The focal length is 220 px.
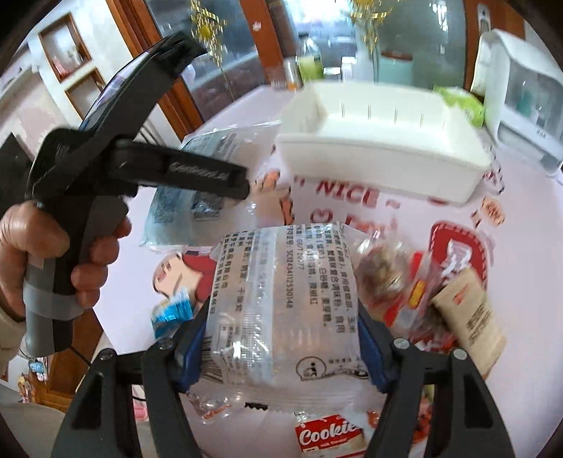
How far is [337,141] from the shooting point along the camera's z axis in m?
0.264

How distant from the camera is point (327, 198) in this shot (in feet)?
1.059

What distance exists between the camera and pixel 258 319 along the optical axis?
0.259ft

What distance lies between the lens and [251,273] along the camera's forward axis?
3.78 inches

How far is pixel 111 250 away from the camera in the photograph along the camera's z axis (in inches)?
3.95

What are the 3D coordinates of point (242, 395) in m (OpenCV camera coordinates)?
(-0.016, 0.066, 0.068)

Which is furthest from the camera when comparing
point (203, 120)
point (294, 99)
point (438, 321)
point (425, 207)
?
point (203, 120)

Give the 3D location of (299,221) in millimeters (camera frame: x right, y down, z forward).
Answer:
(26, -10, 309)

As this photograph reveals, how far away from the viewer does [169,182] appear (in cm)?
10.1

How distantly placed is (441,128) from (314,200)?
1.117 feet

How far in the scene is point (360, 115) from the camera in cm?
43.1

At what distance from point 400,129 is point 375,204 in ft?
0.787

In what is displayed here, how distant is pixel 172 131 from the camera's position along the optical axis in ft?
4.186

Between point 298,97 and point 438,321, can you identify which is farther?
point 298,97

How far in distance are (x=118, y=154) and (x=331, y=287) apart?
10.9 cm

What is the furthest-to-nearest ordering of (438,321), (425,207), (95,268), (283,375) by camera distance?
(425,207) > (438,321) > (95,268) > (283,375)

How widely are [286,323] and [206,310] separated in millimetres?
38

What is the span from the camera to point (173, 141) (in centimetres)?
135.6

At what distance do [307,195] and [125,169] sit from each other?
0.281 meters

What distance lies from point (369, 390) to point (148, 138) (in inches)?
68.02

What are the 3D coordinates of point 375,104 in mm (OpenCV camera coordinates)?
(206, -276, 394)

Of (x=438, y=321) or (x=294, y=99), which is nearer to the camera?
(x=438, y=321)

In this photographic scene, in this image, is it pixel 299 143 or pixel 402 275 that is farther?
pixel 299 143
